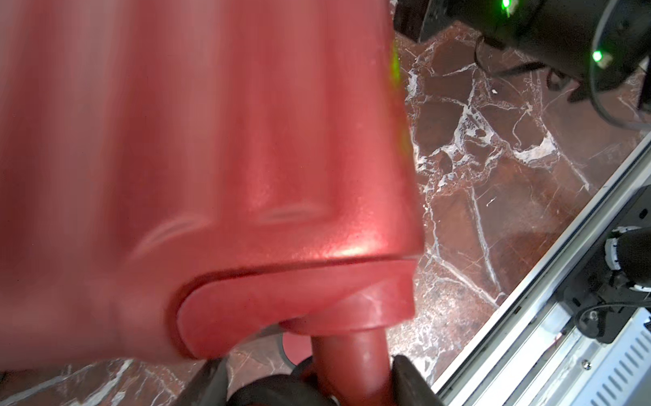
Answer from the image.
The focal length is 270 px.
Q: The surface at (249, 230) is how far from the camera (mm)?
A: 64
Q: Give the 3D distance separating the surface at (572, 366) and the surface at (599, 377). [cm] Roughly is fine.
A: 3
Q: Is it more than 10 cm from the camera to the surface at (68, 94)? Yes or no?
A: no
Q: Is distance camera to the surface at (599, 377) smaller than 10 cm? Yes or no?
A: no
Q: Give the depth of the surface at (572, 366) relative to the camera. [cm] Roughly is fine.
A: 32
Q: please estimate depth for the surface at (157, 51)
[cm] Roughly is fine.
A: 7
